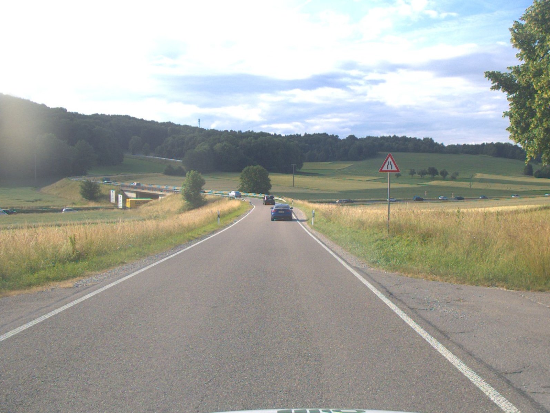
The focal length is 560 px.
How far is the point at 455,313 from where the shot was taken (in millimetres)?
8115

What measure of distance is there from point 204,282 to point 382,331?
5068mm

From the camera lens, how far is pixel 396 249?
17.5 m

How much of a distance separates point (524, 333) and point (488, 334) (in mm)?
472

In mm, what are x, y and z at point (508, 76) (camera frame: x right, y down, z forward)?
(8536, -4525, 19978)

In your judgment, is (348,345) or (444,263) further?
(444,263)

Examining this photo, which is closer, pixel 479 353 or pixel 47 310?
pixel 479 353

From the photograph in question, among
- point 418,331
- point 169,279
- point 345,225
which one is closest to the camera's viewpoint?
point 418,331

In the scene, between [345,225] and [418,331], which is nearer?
[418,331]

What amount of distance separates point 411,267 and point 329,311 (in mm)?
5706

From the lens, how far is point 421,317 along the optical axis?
7.54 m

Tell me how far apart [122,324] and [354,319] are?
9.99 ft

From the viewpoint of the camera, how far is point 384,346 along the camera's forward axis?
5982mm

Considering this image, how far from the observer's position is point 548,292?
9803 millimetres

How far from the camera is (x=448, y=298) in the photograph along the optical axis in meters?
9.27

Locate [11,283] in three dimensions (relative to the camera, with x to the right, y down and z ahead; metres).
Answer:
(-5.08, 1.41, 10.86)

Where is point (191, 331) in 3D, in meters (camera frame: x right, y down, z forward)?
(-1.01, 1.45, 6.82)

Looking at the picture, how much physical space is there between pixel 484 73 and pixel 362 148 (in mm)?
5172

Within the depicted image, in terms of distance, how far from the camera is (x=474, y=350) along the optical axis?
5821 millimetres

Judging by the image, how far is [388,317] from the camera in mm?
7601

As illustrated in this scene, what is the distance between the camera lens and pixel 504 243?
12.4 meters

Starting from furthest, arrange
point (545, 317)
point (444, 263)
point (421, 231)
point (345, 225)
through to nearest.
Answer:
point (345, 225) > point (421, 231) > point (444, 263) > point (545, 317)

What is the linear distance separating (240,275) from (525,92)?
1226 cm
